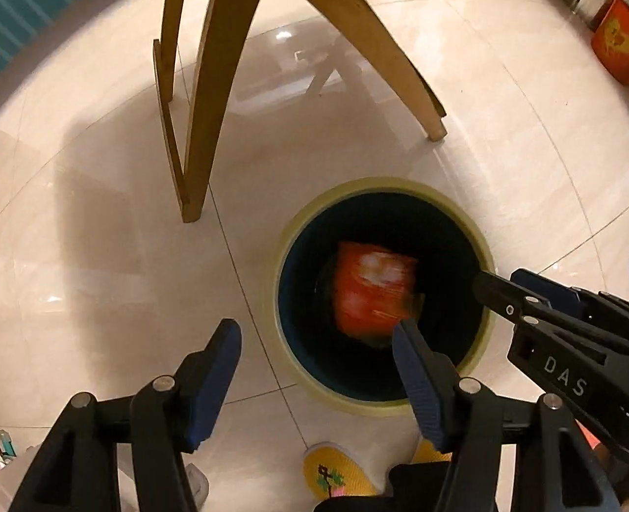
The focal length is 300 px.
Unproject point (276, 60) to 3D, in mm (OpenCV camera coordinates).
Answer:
(-87, -449, 587)

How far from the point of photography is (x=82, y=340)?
55.3 cm

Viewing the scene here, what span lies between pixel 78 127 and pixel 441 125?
3.096ft

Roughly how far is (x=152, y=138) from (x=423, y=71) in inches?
25.19

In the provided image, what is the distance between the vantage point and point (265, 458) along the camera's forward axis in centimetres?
50.4

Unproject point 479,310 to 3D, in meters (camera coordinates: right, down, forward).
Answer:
(0.174, 0.059, 0.282)

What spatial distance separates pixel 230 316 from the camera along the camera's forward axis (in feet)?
1.77

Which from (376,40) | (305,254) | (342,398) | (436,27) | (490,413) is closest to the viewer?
(490,413)

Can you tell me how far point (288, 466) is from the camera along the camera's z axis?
1.635ft

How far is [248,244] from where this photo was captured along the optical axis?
548mm

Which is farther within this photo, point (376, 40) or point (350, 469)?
point (350, 469)

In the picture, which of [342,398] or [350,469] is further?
[350,469]

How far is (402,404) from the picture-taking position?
0.26 metres

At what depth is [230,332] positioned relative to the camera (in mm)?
112

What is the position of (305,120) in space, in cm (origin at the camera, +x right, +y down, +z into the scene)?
(-1.9, -27.3, 56.4)

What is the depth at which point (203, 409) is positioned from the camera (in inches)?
3.07

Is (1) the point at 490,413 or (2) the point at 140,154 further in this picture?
(2) the point at 140,154

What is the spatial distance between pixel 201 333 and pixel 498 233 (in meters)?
0.60

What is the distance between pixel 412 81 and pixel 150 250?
561mm

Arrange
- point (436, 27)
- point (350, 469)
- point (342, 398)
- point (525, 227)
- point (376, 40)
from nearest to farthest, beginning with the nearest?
point (376, 40), point (342, 398), point (350, 469), point (525, 227), point (436, 27)

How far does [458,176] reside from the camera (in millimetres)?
526

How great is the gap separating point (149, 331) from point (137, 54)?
78.4 cm

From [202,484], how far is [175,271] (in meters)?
0.47
